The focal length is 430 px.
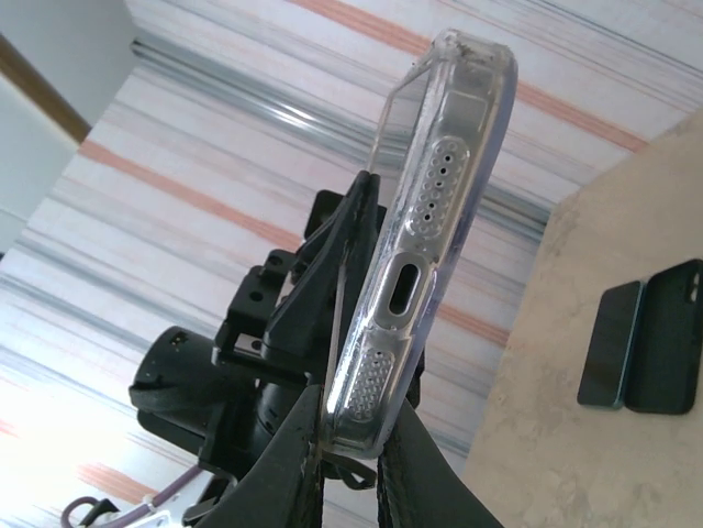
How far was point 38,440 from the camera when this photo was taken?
751 mm

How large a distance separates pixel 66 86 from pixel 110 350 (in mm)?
1838

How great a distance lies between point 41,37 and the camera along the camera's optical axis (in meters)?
1.787

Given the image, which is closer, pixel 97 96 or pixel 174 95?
pixel 174 95

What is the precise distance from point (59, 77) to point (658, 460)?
2.502 meters

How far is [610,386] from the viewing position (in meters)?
0.454

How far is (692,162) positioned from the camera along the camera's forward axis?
0.497m

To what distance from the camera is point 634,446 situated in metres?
0.398

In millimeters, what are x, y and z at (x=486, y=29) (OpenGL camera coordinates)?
(178, 302, -559)

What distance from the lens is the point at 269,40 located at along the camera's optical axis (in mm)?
761

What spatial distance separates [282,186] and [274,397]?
709mm

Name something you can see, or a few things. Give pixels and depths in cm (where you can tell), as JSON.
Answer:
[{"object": "clear phone case", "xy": [434, 198]}, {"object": "dark case", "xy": [671, 352], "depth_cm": 39.8}, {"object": "dark phone", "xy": [611, 343], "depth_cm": 48.1}]

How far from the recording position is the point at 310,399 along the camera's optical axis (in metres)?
0.084

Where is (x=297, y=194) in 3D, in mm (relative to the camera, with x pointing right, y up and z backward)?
(-107, 138, -892)

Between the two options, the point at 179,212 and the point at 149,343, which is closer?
the point at 149,343

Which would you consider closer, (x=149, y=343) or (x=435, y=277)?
(x=435, y=277)

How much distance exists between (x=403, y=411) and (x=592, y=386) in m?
0.494

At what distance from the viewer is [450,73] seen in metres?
0.064
